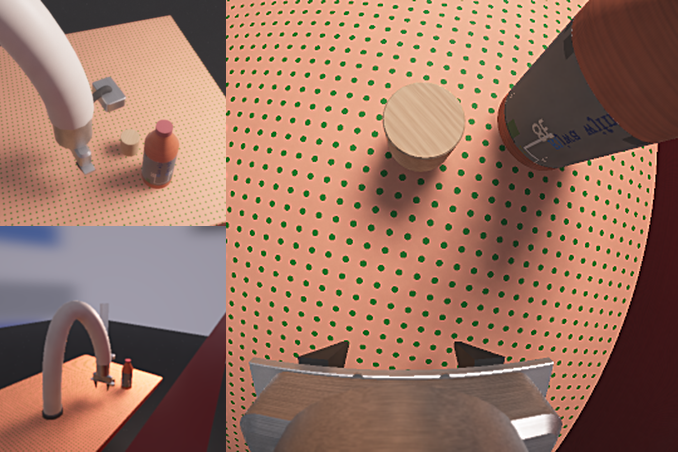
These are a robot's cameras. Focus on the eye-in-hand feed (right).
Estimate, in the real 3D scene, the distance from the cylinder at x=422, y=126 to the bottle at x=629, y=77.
Approximately 0.094 m.
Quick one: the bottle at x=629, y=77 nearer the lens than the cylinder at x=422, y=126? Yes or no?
yes
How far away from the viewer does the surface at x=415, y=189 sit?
Approximately 0.175 m.
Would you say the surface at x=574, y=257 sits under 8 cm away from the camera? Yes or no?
no
